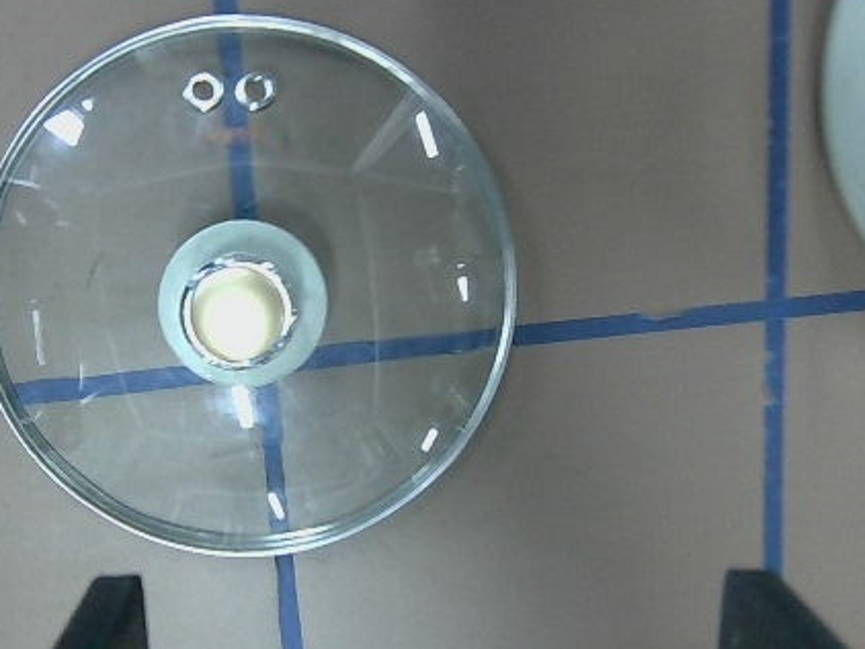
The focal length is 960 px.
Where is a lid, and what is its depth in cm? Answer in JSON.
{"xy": [244, 261], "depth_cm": 36.7}
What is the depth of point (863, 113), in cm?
39.1
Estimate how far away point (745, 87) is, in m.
0.42
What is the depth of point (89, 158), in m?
0.41
